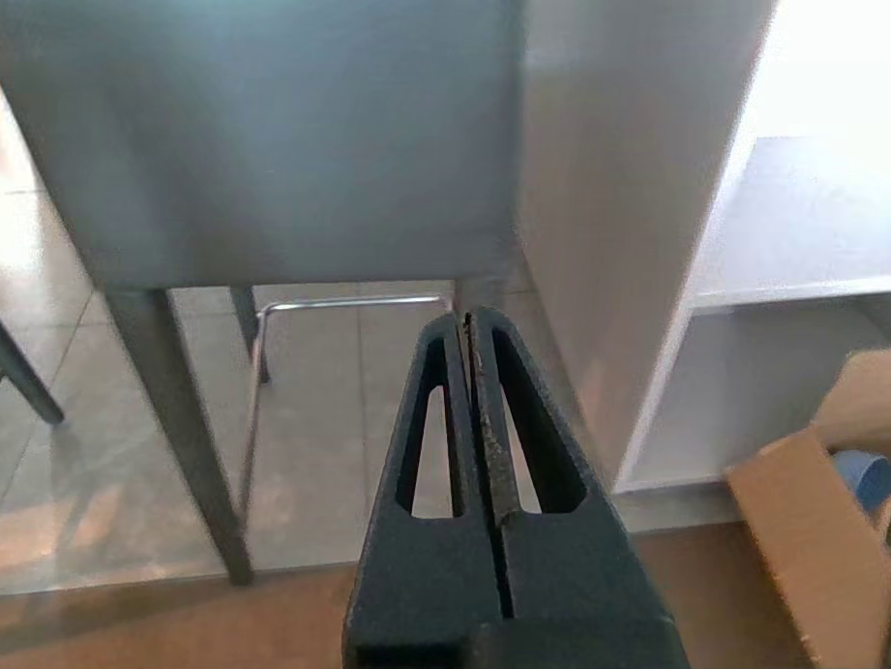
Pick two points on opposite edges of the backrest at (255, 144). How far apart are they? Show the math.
True size ≈ 35.2 cm
Endpoints: (28, 144), (516, 144)
Size in pixels = 516 - 28 = 488 px
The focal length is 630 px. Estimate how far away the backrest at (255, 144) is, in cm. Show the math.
Distance from the camera = focal length * true size / size in pixels = 630 * 35.2 / 488 = 45.4 cm
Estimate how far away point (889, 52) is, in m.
0.808
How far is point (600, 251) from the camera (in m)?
0.845
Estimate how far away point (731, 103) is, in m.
0.504
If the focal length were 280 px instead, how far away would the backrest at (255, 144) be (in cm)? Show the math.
Distance from the camera = focal length * true size / size in pixels = 280 * 35.2 / 488 = 20.2 cm
